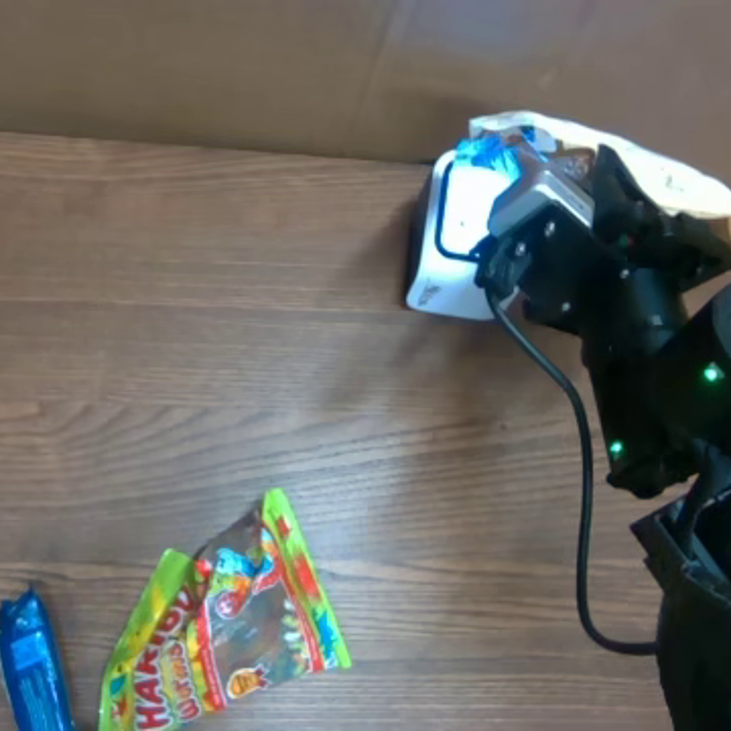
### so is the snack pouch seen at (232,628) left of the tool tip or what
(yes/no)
yes

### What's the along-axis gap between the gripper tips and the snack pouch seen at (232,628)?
~25.1 centimetres

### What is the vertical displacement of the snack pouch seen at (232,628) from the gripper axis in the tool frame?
28.2 centimetres down

